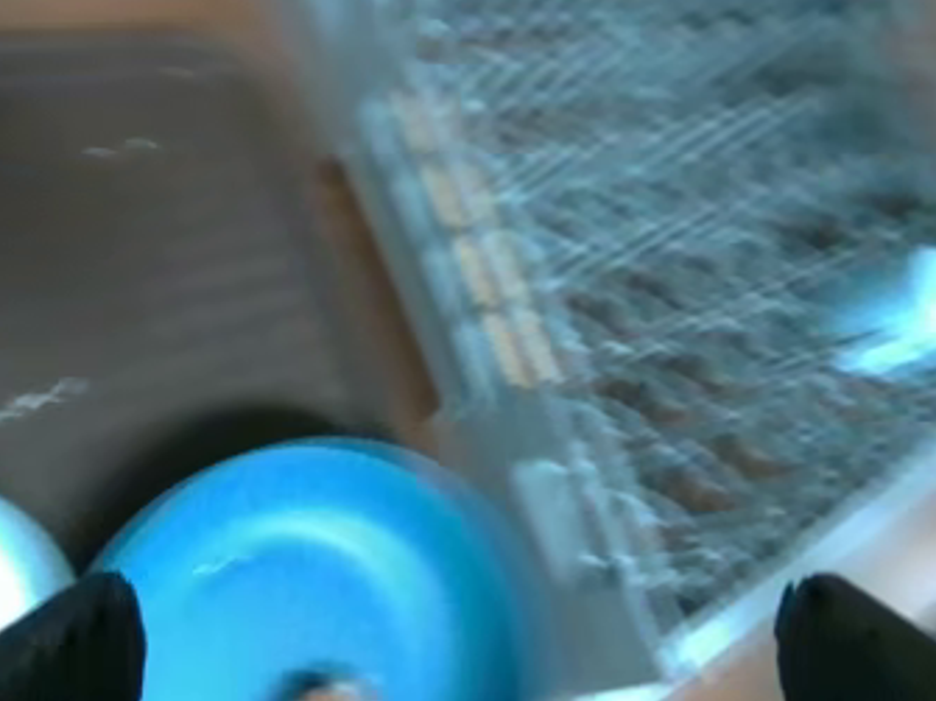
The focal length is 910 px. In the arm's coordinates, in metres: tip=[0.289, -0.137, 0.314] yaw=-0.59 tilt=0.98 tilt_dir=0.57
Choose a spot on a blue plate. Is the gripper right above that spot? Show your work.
Blue plate: pixel (314, 565)
Spot straight below the gripper: (34, 663)
Offset right in the image ≈ 0.110 m
Offset up in the image ≈ 0.045 m
Image right, in the arm's axes = (cos(yaw), sin(yaw)) = (cos(-0.59), sin(-0.59)) = (0.831, -0.556)
Image up, in the arm's axes = (-sin(yaw), cos(yaw)) = (0.556, 0.831)
Move = offset right × image right + offset up × image up = 0.110 × (0.831, -0.556) + 0.045 × (0.556, 0.831) = (0.116, -0.024) m
New position = tip + move = (0.289, -0.137) + (0.116, -0.024) = (0.405, -0.161) m
Length of the move = √(0.116² + (-0.024)²) = 0.118 m
Lined up (within 0.02 m)? 0.118 ≥ 0.02, so no
